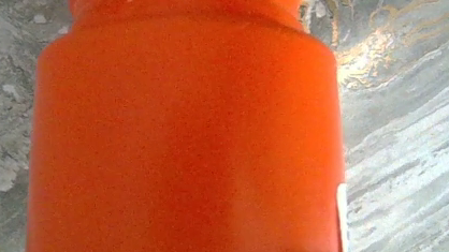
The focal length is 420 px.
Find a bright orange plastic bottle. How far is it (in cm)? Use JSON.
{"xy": [186, 249], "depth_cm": 5.5}
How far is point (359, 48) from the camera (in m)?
0.136
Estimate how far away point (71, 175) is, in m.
0.060
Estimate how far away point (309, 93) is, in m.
0.064
